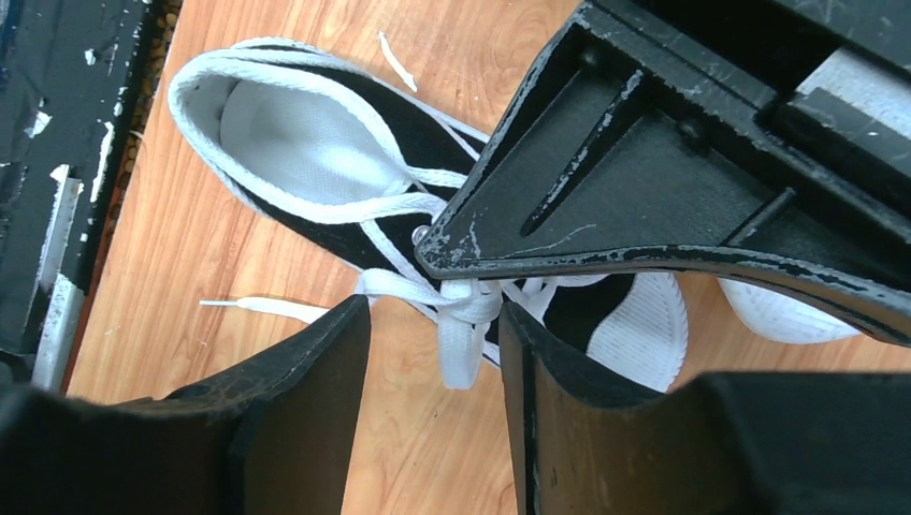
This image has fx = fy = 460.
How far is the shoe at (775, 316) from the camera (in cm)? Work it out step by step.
Actual size ≈ 5.7 cm
Edges: (728, 301), (842, 338)
Apparent size = √((842 - 728)² + (338 - 301)²) = 120 px
Depth = focal length × actual size / apparent size = 460 × 5.7 / 120 = 21.9 cm
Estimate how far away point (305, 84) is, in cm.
15.6
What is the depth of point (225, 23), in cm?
22.8
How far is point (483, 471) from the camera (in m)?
0.255
